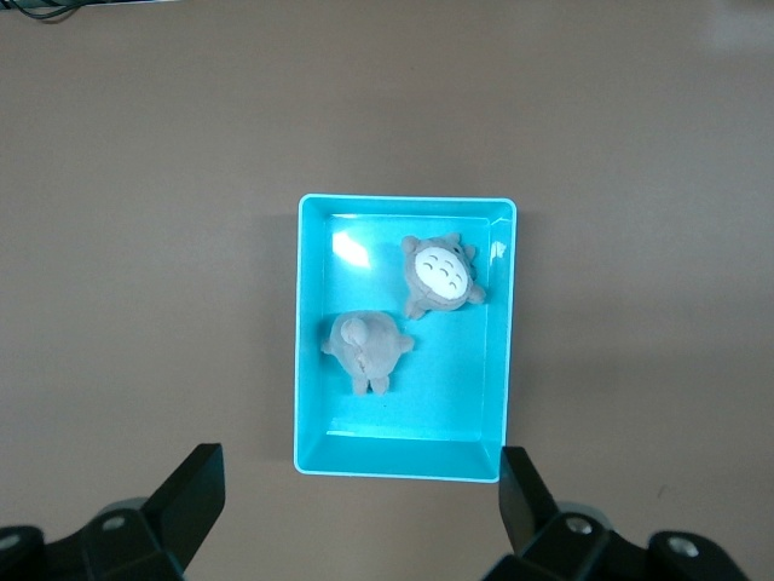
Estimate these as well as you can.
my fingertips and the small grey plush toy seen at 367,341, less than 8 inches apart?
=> No
